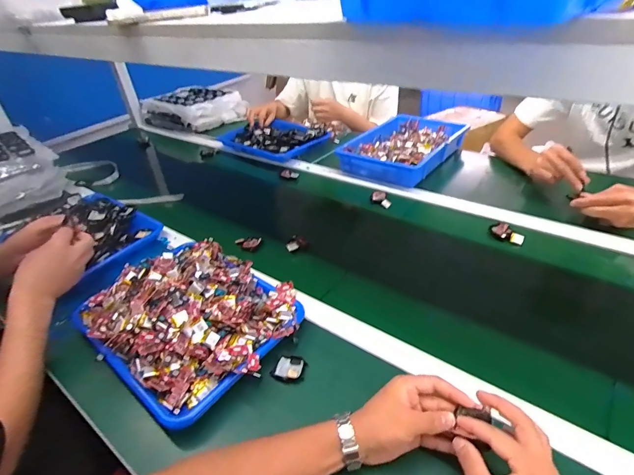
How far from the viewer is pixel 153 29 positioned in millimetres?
536

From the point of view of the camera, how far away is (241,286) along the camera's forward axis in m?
0.584

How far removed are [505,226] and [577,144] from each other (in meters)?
0.423

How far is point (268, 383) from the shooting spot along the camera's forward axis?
1.651 ft

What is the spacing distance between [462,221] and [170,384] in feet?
2.019

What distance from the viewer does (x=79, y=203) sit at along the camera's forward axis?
2.891 ft

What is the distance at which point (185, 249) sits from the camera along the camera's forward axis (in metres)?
0.714

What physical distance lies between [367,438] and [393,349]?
18.0 cm

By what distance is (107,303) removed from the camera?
603mm

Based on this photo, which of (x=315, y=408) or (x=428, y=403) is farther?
(x=315, y=408)

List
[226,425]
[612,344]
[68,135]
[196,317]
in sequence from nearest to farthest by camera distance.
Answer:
1. [226,425]
2. [196,317]
3. [612,344]
4. [68,135]

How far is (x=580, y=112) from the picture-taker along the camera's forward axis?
0.915m

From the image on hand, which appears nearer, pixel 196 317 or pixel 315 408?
pixel 315 408

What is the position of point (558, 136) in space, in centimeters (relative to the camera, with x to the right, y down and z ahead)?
(62.7, -26.3, 96.1)

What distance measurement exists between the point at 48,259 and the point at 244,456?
1.441ft

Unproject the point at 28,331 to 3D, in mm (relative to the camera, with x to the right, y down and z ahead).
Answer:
(-423, 138, 543)

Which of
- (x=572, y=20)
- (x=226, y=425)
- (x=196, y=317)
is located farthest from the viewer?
(x=196, y=317)

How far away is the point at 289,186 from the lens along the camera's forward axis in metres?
1.015

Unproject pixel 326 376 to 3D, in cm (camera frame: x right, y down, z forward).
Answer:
(1.3, 18.7, 50.0)

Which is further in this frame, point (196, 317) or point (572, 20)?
point (196, 317)

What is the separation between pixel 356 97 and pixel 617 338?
1.022m

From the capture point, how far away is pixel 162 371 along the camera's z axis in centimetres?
50.1

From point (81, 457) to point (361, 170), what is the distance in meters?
0.791
